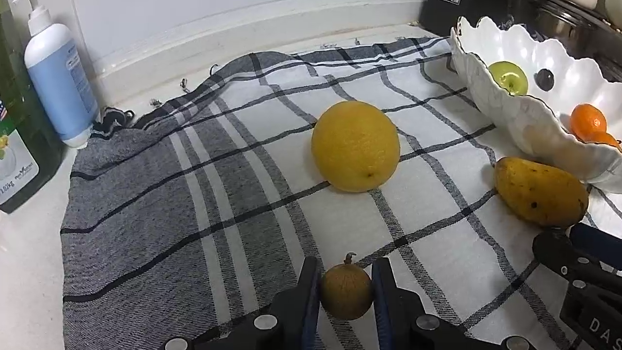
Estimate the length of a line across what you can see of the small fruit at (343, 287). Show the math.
Real size ≈ 2.2 cm
Edges: (331, 267), (360, 316)
Apparent size = √((360 - 331)² + (316 - 267)²) = 57 px
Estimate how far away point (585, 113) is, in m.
0.232
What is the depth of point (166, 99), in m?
0.275
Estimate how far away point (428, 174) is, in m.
0.211
